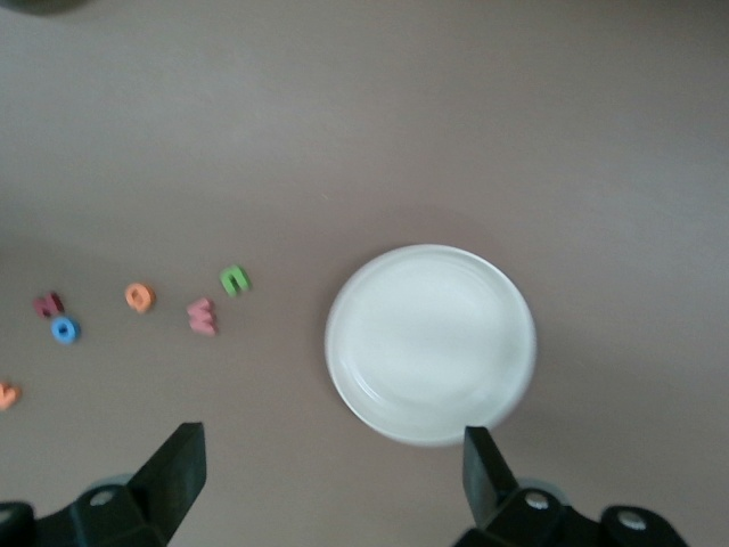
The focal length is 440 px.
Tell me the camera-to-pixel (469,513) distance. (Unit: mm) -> 475 mm
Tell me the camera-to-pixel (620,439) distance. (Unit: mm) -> 453 mm
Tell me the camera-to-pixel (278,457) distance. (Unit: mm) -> 478 mm
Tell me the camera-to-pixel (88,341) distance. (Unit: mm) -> 468 mm
